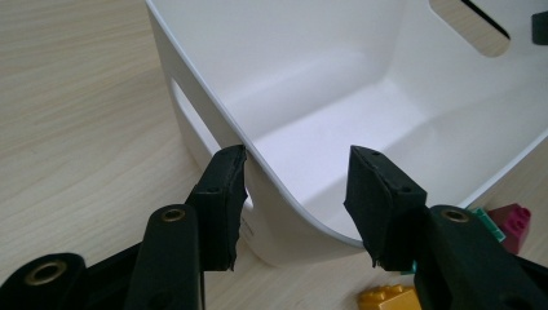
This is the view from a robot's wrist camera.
Input: How much further away from here is the spot at pixel (531, 158) than the spot at pixel (203, 48)? Use cm. Answer in JSON.
Output: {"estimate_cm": 9.9}
Input: The spot at pixel (153, 159) closer than the bin near (310, 78)? Answer in JSON.
Output: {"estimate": true}
Input: Depth to the spot at pixel (96, 57), please. Use cm. Answer in JSON.
Output: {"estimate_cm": 27.7}
Input: Pick the farther one: the spot at pixel (76, 128) or the spot at pixel (396, 17). Answer in JSON.
Output: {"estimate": "spot at pixel (396, 17)"}
Input: Can you tell how far the spot at pixel (67, 44) is from the camera? Use cm. Answer in JSON.
Output: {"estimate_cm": 27.8}
Input: What is the direct line distance between the spot at pixel (396, 17) and the bin near (310, 78)? Use cm. Answer in JSON.
Output: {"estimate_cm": 11.4}
